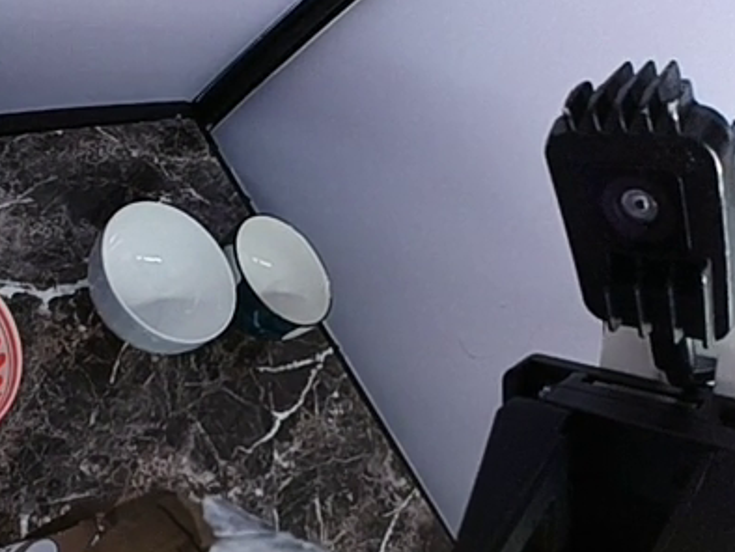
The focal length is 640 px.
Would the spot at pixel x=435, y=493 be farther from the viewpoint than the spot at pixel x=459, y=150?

yes

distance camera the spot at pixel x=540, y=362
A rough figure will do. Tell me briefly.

7 inches from the camera.

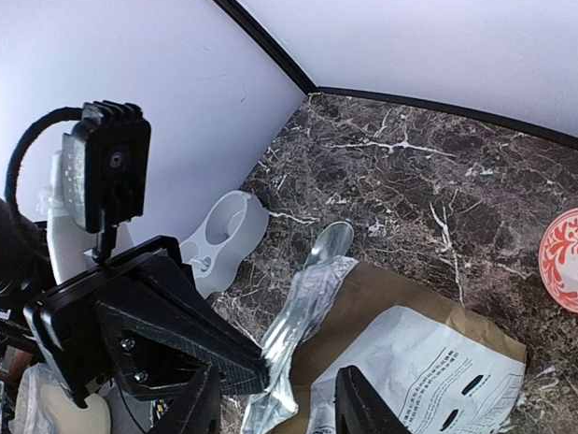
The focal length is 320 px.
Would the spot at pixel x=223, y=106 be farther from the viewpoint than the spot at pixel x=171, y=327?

yes

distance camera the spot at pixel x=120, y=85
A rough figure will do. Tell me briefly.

23 inches from the camera.

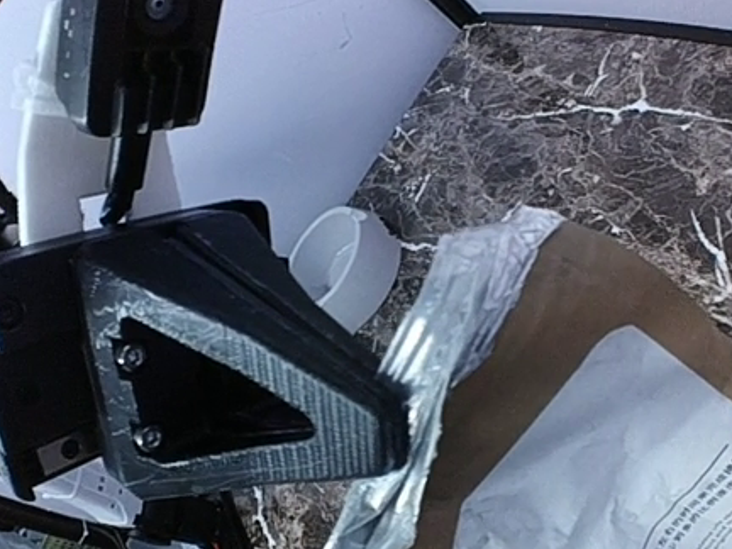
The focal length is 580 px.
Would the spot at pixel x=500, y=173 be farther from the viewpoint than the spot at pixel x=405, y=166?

no

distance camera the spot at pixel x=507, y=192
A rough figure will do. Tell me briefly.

22 inches from the camera.

